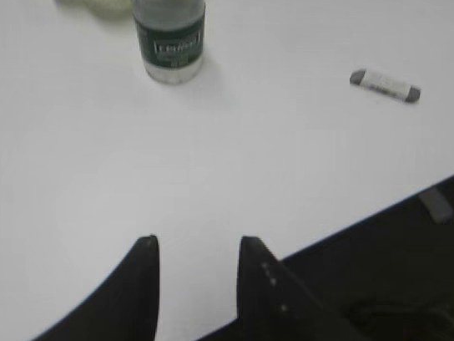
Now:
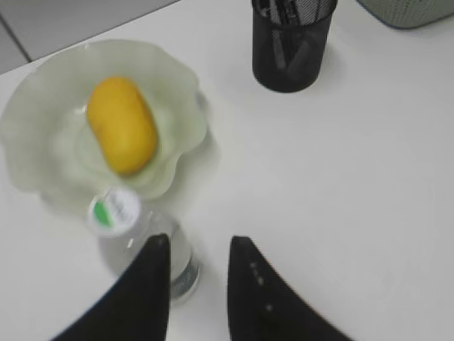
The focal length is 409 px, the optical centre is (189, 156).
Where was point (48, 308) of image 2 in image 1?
[63, 76]
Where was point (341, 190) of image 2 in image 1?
[325, 3]
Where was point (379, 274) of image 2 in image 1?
[352, 59]
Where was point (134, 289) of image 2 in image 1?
on the gripper
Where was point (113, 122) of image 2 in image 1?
out of view
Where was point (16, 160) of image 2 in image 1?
out of view
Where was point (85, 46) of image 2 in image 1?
out of view
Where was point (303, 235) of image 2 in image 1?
[291, 32]
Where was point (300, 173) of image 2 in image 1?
out of view
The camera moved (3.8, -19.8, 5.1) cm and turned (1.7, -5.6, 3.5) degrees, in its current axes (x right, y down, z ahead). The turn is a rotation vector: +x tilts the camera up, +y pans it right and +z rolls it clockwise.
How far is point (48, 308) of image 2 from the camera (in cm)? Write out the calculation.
In image 1: (63, 76)
Lens distortion: small
Corrected for the turn = (63, 76) rotated by (-1.7, 5.6, -3.5) degrees = (102, 97)
Shift in y = 97 − 308 = -211 px
Pixels from centre = 97 − 156 = -59 px
Depth = (focal length × move down − pixels from centre × move ahead) / shift = (409 × (-19.8) − (-59) × 5.1) / (-211) = (-8098.2 − (-300.9)) / (-211) = -7797.3 / (-211) = 37.0 cm
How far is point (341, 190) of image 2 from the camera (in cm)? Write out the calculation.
In image 1: (325, 3)
Lens distortion: small
Corrected for the turn = (325, 3) rotated by (-1.7, 5.6, -3.5) degrees = (360, 2)
Shift in y = 2 − 190 = -188 px
Pixels from centre = 2 − 156 = -154 px
Depth = (focal length × move down − pixels from centre × move ahead) / shift = (409 × (-19.8) − (-154) × 5.1) / (-188) = (-8098.2 − (-785.4)) / (-188) = -7312.8 / (-188) = 38.9 cm
